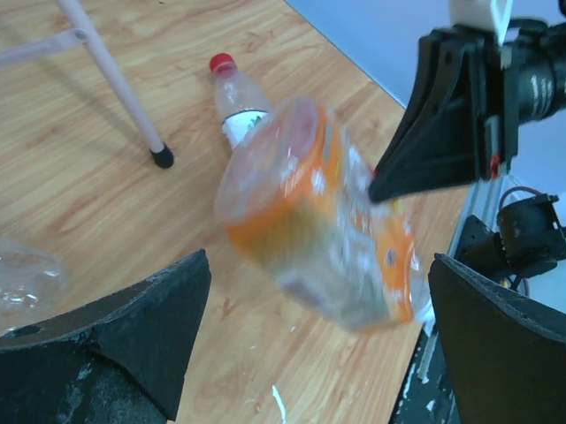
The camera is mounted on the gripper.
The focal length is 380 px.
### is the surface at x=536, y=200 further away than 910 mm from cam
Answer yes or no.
No

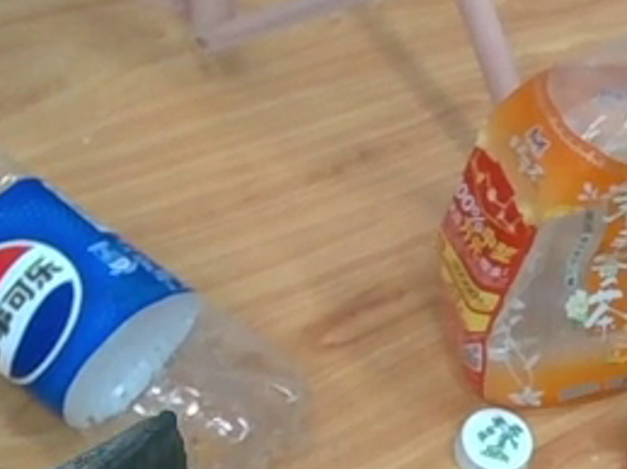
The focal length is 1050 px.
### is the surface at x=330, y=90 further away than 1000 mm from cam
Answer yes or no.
No

